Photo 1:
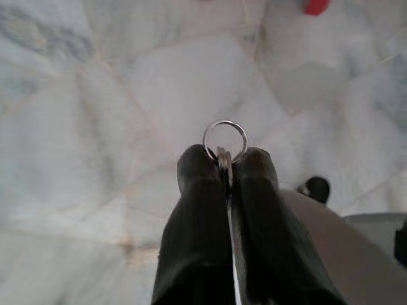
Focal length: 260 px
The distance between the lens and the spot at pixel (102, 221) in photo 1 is 612 mm.
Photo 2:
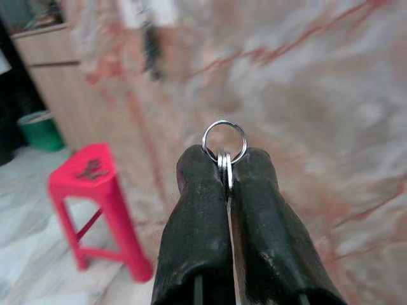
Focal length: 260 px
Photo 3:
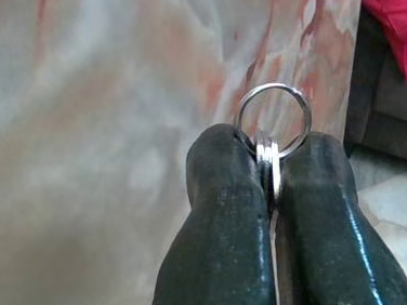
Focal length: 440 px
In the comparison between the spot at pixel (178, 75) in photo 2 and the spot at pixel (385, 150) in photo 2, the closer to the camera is the spot at pixel (385, 150) in photo 2.
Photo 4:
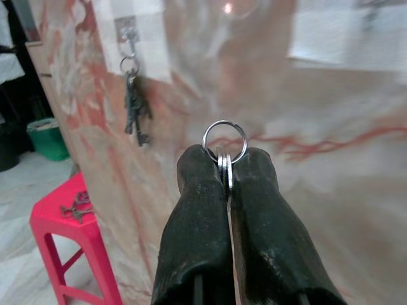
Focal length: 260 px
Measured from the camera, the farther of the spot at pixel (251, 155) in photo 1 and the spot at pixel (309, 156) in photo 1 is the spot at pixel (309, 156) in photo 1.
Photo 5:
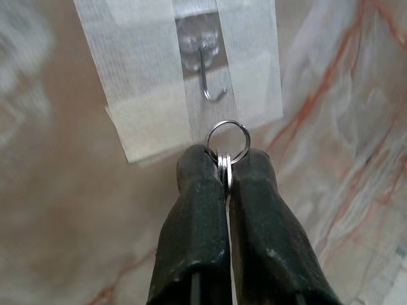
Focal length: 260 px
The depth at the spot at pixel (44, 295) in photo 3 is 160 mm.
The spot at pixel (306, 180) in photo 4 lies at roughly 215 mm from the camera.
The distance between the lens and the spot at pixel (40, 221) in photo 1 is 602 mm.
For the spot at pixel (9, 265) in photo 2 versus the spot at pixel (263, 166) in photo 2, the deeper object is the spot at pixel (9, 265) in photo 2.
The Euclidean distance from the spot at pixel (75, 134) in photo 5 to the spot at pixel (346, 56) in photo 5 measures 185 mm.
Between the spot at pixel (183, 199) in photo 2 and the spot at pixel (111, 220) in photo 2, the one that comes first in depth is the spot at pixel (183, 199) in photo 2.
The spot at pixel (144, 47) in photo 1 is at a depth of 591 mm.
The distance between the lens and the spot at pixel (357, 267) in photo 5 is 489 mm.
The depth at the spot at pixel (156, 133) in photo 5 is 124 mm.
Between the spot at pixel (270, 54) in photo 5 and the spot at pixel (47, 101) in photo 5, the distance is 112 mm.
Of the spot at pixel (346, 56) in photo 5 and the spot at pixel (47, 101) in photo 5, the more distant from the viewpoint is the spot at pixel (346, 56) in photo 5.
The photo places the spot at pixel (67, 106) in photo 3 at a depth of 146 mm.
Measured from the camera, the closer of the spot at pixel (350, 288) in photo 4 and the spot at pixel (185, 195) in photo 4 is the spot at pixel (185, 195) in photo 4.
